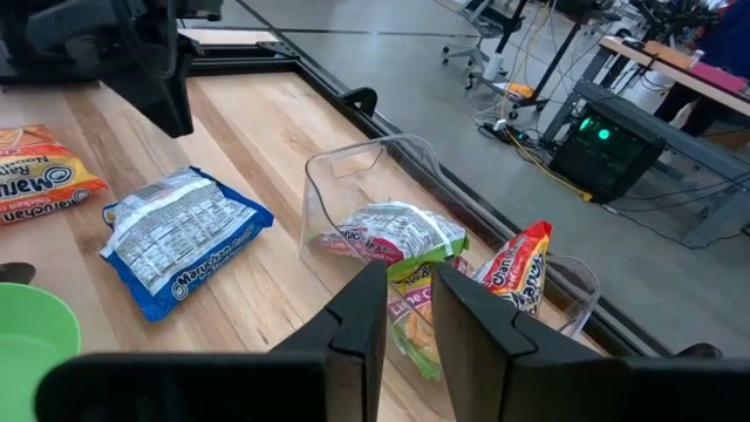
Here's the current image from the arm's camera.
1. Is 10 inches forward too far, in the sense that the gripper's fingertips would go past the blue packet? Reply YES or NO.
YES
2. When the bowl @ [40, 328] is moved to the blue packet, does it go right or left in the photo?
right
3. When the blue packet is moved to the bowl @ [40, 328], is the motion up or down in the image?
down
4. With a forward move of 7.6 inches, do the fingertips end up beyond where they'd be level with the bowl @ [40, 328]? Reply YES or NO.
YES
